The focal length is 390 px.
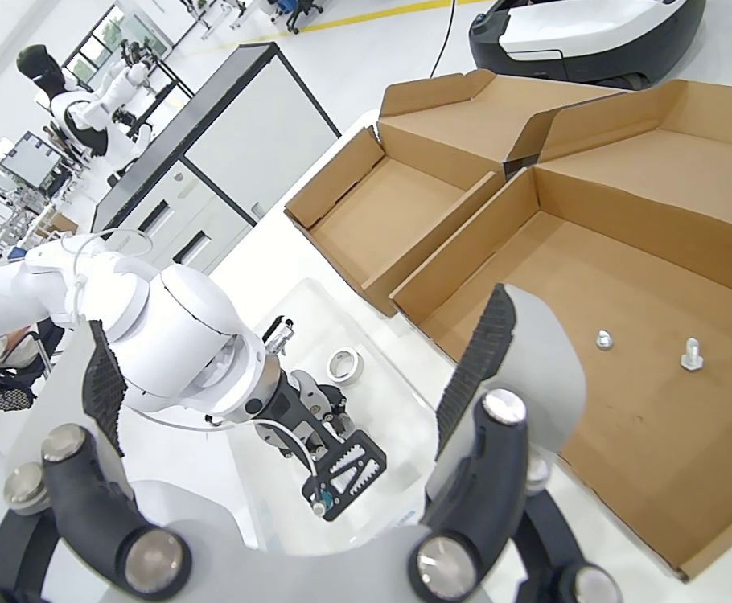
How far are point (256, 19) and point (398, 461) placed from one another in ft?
17.040

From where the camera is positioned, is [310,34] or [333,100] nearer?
[333,100]

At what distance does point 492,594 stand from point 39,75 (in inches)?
93.14

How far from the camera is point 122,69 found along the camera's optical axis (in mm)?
1554

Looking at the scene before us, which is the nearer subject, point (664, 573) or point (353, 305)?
point (664, 573)

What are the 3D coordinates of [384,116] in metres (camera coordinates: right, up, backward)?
(0.027, 0.330, -0.695)

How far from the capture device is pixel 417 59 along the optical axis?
2.453 meters

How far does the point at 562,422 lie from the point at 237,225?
1042mm

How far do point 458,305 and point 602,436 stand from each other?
19.5 centimetres

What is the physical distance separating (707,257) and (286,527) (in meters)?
0.489

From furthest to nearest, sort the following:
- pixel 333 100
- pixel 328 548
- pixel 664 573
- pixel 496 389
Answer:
pixel 333 100 → pixel 328 548 → pixel 664 573 → pixel 496 389

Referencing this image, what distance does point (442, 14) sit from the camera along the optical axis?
2.573 metres

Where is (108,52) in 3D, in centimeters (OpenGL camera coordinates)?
(-341.3, 333.2, -456.0)

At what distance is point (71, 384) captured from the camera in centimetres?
7.9

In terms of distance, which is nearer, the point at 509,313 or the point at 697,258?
the point at 509,313

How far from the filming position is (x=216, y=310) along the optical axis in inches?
10.57

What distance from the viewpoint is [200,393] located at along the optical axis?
0.300 metres

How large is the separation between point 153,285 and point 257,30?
506.5 centimetres

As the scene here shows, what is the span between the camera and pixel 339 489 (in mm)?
294

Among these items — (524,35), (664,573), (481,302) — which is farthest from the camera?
(524,35)

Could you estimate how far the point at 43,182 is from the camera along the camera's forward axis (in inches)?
165.50

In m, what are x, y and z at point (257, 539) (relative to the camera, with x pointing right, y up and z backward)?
(-0.131, -0.286, -0.441)

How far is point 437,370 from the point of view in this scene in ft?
1.471
